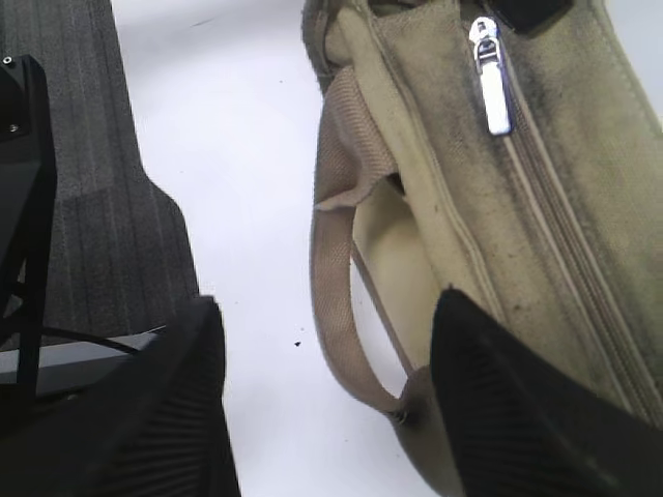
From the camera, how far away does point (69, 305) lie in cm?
132.5

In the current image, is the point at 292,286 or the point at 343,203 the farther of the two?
the point at 292,286

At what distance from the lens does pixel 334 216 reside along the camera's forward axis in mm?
280

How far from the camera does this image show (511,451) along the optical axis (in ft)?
0.251

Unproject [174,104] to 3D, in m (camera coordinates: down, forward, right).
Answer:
(-0.110, 0.445, -0.139)

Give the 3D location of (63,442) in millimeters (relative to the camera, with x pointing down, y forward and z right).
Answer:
(28, 67, -35)

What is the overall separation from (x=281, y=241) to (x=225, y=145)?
0.100m

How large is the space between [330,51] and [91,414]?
18.6cm

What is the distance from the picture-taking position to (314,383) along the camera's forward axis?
0.351 metres

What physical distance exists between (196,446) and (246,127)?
0.353 m

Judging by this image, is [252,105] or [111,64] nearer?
[252,105]

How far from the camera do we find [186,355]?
9.4 cm

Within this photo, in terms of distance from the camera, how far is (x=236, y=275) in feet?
1.266

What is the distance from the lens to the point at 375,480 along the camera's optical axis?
1.066 feet

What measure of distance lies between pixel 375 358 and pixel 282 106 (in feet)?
0.720

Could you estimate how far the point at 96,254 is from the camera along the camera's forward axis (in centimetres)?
136.1

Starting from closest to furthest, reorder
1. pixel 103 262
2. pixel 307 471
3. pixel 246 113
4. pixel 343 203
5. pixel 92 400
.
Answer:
pixel 92 400
pixel 343 203
pixel 307 471
pixel 246 113
pixel 103 262

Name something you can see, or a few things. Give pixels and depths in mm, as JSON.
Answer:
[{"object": "dark grey strip", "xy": [94, 186], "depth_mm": 1426}, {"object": "webbing handle", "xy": [332, 269], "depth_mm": 305}]
